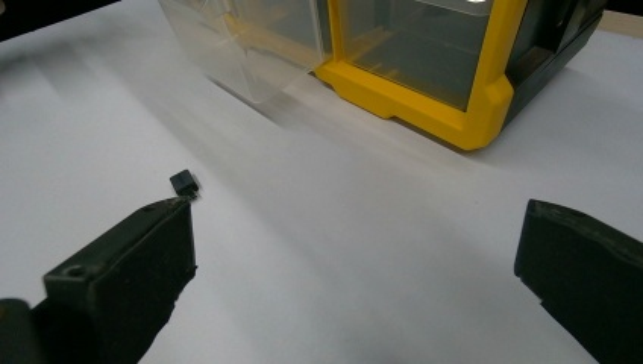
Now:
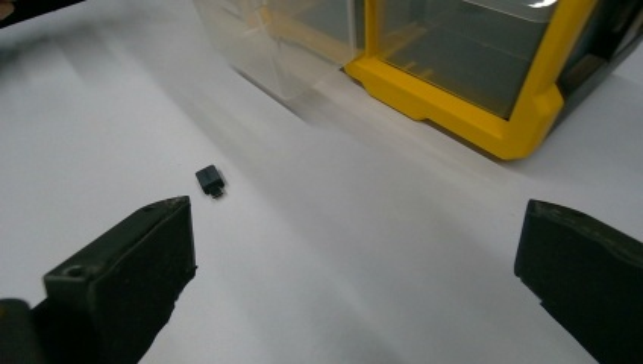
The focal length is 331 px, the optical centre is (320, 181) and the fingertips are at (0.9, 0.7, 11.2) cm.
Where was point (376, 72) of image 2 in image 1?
[345, 74]
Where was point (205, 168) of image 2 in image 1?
[180, 173]
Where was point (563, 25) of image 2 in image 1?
[501, 16]
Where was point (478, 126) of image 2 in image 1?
[440, 119]
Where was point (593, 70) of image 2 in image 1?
[542, 61]
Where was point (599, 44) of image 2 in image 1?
[544, 37]
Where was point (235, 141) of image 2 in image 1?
[210, 146]
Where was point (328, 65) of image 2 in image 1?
[297, 70]
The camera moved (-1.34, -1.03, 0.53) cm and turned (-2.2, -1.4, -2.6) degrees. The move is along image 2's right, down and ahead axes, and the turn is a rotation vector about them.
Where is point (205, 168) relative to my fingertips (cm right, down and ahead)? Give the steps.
Match in image 1: (180, 173)
Lens distortion: small, but the parallax is too slight for a reliable depth
Depth by eye ~ 23.0 cm
Right of the camera = (x - centre x) * depth / focal length = (205 - 320) * 23.0 / 331 = -8.0 cm
Down from the camera = (y - centre y) * depth / focal length = (168 - 181) * 23.0 / 331 = -0.9 cm
Offset = (right, down, depth) - fingertips = (-8.0, -0.9, 23.0) - (0.9, 0.7, 11.2) = (-8.9, -1.6, 11.8) cm
Between the fingers? no
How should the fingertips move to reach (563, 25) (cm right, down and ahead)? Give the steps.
Match in image 1: (501, 16)
Lens distortion: small
With the camera's turn undone = (501, 16) rotated by (2.2, 1.4, 2.6) degrees = (523, 6)
Shift in x = 523 - 563 = -40 px
Pixels from centre = 523 - 320 = 203 px
Depth = (focal length * move right - pixels from centre * move ahead) / shift = (331 * (-1.34) - 203 * 0.53) / (-40) = (-443.54 - 107.59) / (-40) = -551.13 / (-40) = 13.8 cm
Right of the camera = (x - centre x) * depth / focal length = (563 - 320) * 13.8 / 331 = 10.1 cm
Down from the camera = (y - centre y) * depth / focal length = (25 - 181) * 13.8 / 331 = -6.5 cm
Offset = (right, down, depth) - fingertips = (10.1, -6.5, 13.8) - (0.9, 0.7, 11.2) = (9.2, -7.2, 2.6) cm
Between the fingers? no
